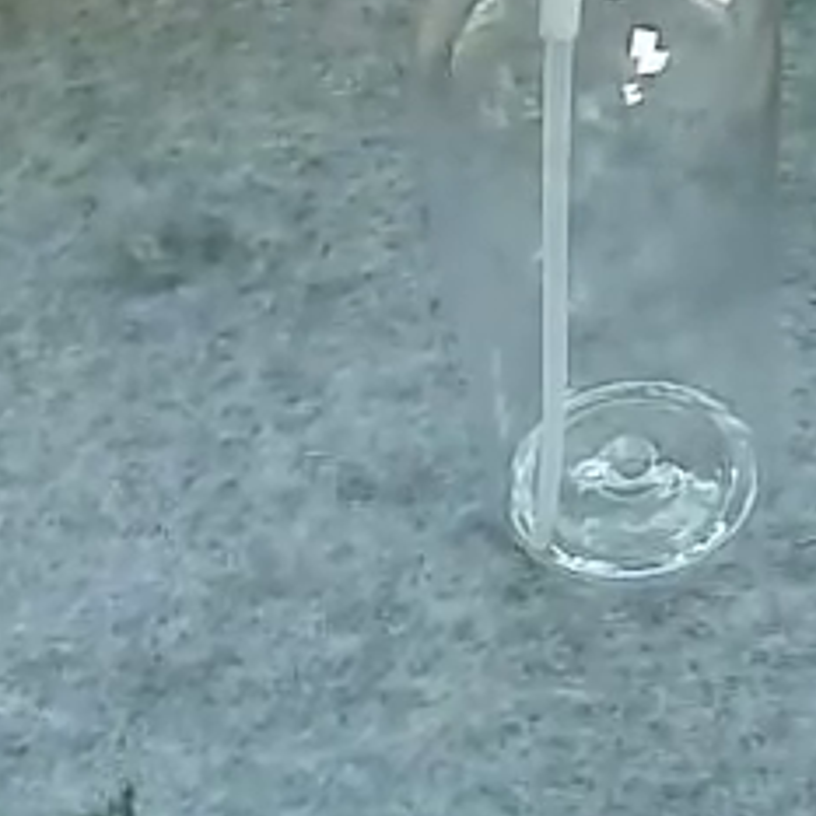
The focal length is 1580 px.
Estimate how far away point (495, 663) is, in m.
0.233
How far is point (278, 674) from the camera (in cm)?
24.2
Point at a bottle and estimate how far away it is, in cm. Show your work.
Pixel: (604, 29)
Edges: (429, 176), (773, 172)
Apparent span = sqrt((773 - 429)**2 + (176 - 172)**2) = 344 px
True span ~ 3.9 cm
Depth = focal length * true span / apparent span = 1580 * 3.9 / 344 = 17.9 cm
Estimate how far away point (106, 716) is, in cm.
24.6
